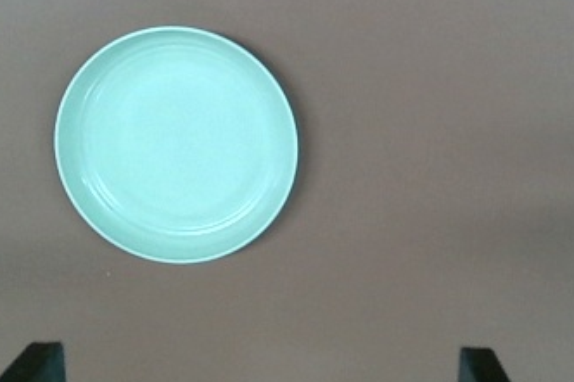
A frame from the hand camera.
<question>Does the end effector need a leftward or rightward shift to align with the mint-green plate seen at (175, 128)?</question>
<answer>left</answer>
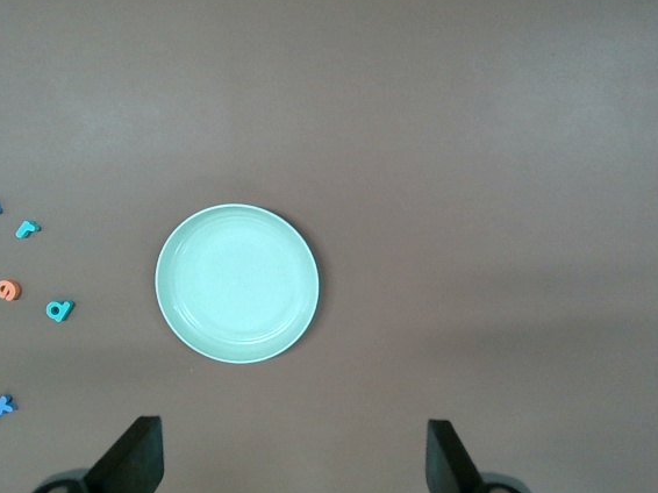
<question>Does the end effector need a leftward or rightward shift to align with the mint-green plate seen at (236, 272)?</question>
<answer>left</answer>
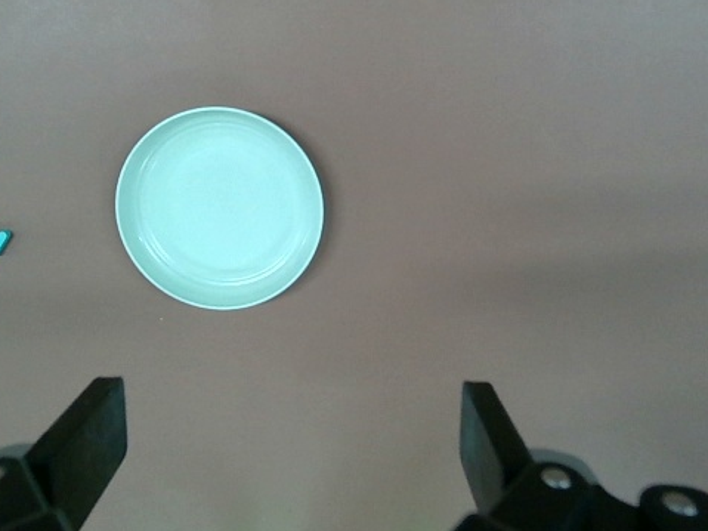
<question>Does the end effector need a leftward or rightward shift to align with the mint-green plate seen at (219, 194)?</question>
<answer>left</answer>
